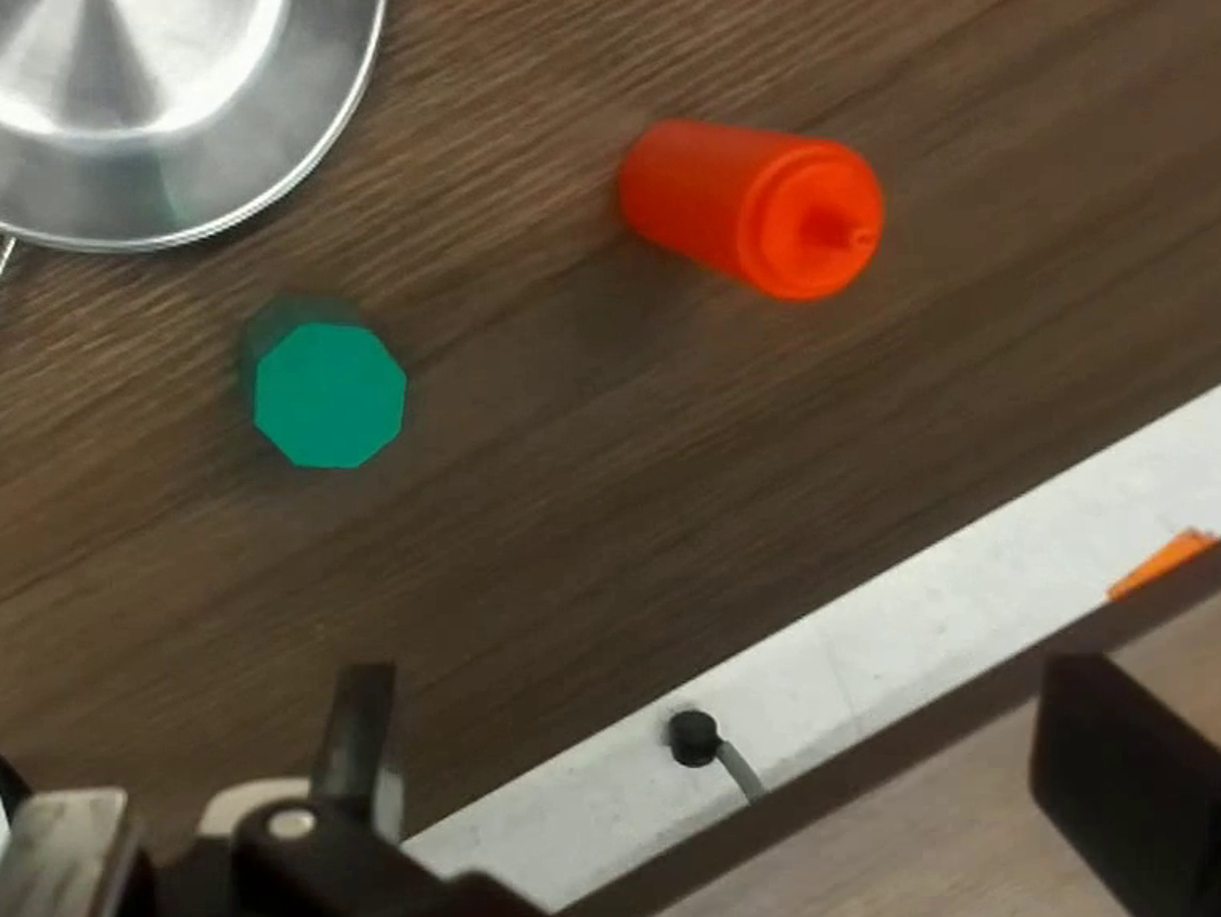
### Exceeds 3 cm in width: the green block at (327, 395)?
yes

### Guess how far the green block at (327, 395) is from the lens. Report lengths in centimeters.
It's 28.5 cm away.

